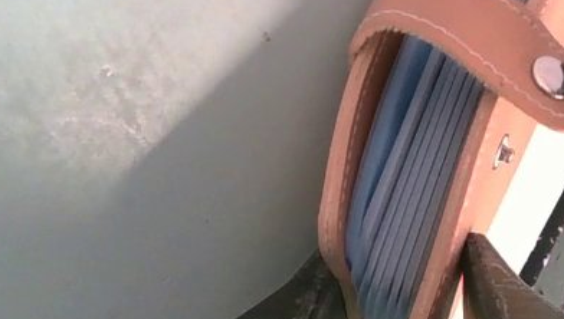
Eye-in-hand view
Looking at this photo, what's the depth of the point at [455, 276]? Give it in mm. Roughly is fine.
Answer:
about 131 millimetres
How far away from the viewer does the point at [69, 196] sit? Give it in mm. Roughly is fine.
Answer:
about 102 millimetres
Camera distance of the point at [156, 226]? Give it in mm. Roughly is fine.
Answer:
about 113 millimetres
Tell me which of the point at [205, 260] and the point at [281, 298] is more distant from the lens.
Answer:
the point at [205, 260]
